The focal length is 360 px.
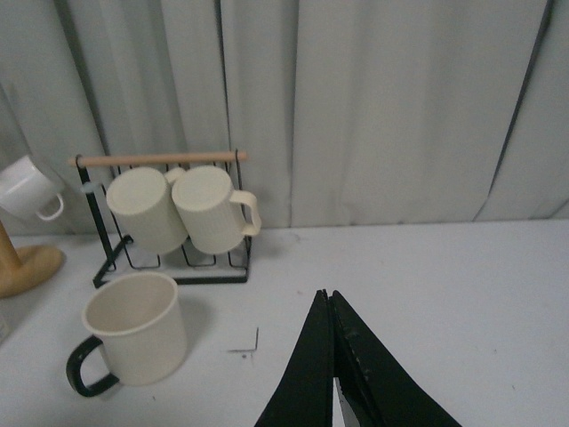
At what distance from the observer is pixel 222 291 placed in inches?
19.83

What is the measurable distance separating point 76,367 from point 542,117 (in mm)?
664

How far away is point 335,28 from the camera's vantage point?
1.488 ft

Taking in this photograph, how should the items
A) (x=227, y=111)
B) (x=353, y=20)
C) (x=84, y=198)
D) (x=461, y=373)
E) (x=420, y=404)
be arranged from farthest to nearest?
(x=84, y=198)
(x=227, y=111)
(x=353, y=20)
(x=461, y=373)
(x=420, y=404)

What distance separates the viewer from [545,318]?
444 mm

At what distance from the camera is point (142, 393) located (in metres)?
0.368

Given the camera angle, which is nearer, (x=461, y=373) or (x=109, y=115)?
(x=461, y=373)

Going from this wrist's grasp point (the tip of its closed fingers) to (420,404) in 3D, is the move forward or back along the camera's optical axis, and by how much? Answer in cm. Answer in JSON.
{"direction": "back", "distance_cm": 4.0}

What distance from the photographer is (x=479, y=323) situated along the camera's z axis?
1.447ft

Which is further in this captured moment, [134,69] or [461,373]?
[134,69]

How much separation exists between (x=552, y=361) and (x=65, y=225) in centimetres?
75.1

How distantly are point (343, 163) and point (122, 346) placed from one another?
397mm

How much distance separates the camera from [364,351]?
7.3cm

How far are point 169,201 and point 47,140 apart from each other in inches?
9.92

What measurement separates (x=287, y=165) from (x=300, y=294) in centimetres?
20.3

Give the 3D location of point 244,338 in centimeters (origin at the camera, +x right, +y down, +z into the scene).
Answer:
(-4.9, 14.6, 42.9)

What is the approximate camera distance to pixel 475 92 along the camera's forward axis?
50.1 centimetres

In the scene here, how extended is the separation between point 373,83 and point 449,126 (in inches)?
5.43

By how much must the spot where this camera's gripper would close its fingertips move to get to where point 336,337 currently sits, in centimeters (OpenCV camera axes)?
(0.4, 0.4, -2.2)

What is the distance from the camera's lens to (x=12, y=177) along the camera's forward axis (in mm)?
470

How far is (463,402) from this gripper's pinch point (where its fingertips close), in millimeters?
346

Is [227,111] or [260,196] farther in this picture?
[260,196]

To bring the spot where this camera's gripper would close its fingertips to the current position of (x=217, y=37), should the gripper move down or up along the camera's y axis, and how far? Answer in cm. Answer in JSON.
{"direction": "up", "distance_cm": 25.3}

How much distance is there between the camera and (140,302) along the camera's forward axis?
0.406 meters

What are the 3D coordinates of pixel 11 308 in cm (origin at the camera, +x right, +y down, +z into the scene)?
(-37.9, 12.5, 48.5)

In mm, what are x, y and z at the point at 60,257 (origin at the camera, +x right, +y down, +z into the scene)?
(-363, 64, 566)

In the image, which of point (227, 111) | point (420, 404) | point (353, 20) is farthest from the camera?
point (227, 111)
